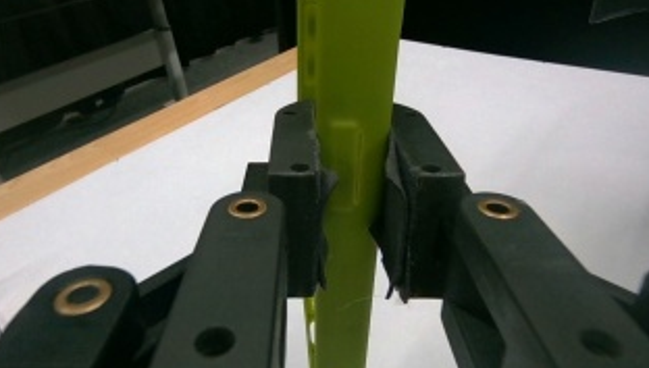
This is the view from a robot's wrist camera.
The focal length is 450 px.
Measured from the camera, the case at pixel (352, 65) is 8.4 centimetres away.
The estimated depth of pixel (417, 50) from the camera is 58.5 centimetres.
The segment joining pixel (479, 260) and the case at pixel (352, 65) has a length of 4.1 centimetres.
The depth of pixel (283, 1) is 145.0 centimetres.
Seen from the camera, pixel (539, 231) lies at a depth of 6.8 centimetres.
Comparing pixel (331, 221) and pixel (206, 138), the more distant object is pixel (206, 138).
